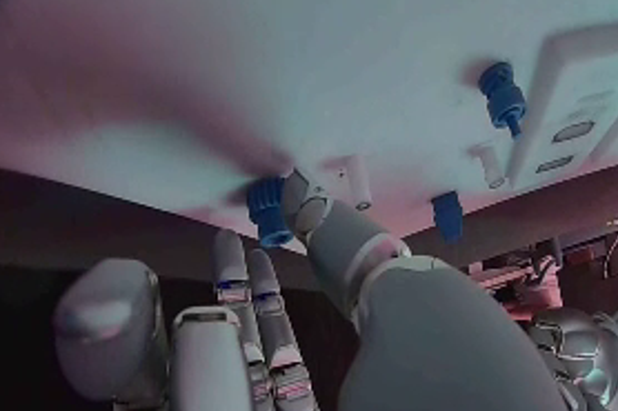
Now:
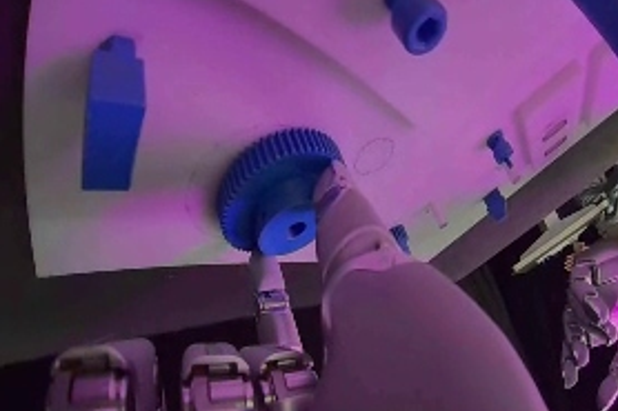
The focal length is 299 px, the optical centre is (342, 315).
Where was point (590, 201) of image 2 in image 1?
[515, 262]
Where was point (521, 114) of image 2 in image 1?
[557, 54]
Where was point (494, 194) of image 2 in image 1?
[448, 201]
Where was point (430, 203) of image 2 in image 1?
[350, 156]
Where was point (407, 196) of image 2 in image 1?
[306, 110]
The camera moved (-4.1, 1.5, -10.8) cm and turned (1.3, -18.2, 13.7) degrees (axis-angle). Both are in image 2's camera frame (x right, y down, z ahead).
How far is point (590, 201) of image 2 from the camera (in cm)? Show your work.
Same point in image 1: (515, 262)
Lens distortion: too large to triangulate
Estimated depth: about 116.2 cm
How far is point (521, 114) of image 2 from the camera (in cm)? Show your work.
Same point in image 1: (557, 54)
Lens distortion: too large to triangulate
Estimated depth: about 16.0 cm
